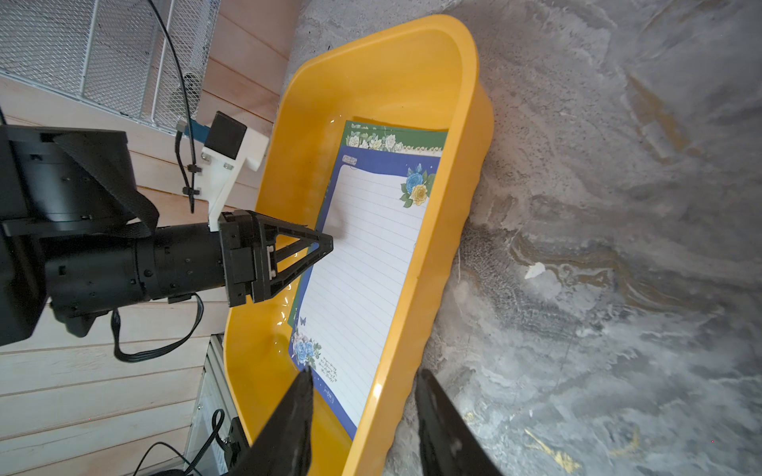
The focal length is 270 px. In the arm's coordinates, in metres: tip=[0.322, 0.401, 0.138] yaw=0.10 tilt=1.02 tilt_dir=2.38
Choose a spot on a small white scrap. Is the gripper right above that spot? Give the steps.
Small white scrap: pixel (535, 270)
Going straight down, the gripper lands at: (499, 350)
Error right in the picture: about 0.027 m
Error up in the picture: about 0.047 m
Picture right, in the arm's axes = (cos(yaw), sin(yaw)) = (cos(0.10), sin(0.10)) = (0.995, 0.100)
Picture up, in the arm's axes = (-sin(yaw), cos(yaw)) = (-0.100, 0.995)
Move = error right * picture right + error up * picture up = 0.027 * (0.995, 0.100) + 0.047 * (-0.100, 0.995) = (0.022, 0.049) m
Goal = tip + move = (0.322, 0.401) + (0.022, 0.049) = (0.344, 0.450) m
Distance to move = sqrt(0.022^2 + 0.049^2) = 0.054 m
Lined up (within 0.02 m)? 0.054 >= 0.02, so no
